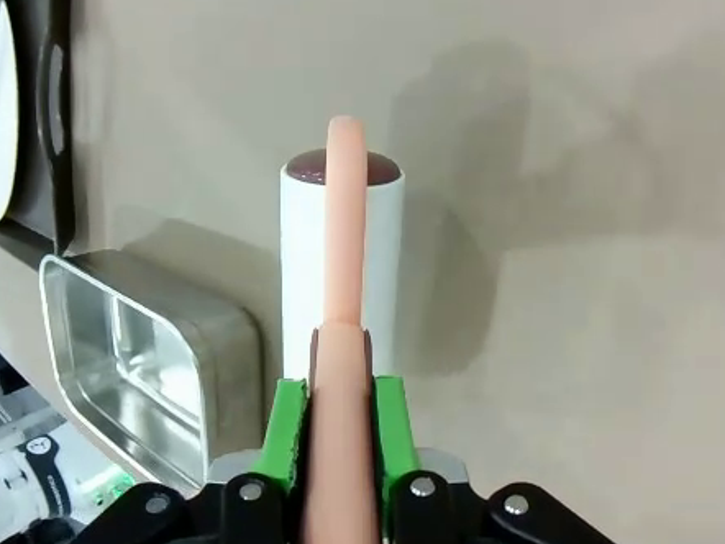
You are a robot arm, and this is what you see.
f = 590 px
The point at (697, 505) sits 20 cm from the camera.
distance from the point at (186, 90) to the point at (620, 336) is roughly 26 cm
In the depth comparison of the point at (186, 90) and the point at (369, 392), the closer one is the point at (369, 392).
The point at (632, 315) sits 21 cm from the camera.
The camera depth at the point at (453, 223) is 24 cm.
Straight-line distance, the point at (453, 223) to the point at (369, 392): 12 cm.
